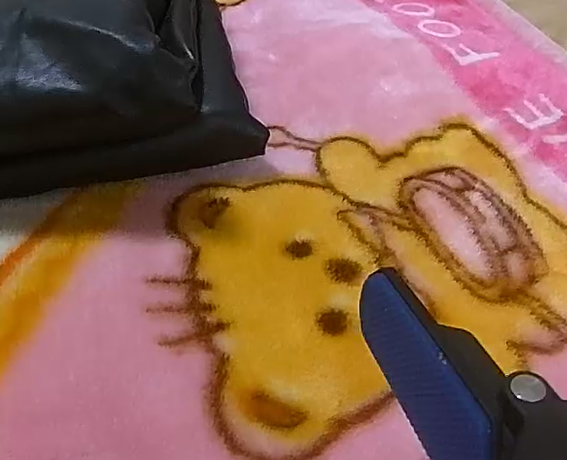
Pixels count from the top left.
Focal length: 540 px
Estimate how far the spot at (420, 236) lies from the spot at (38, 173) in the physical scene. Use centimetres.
20 cm
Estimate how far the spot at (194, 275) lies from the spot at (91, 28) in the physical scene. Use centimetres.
13 cm
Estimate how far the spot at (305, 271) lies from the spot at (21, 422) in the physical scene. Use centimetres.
14 cm
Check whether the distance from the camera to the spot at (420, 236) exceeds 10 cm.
yes
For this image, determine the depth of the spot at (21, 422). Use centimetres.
18 cm
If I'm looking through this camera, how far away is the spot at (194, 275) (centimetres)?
24 cm
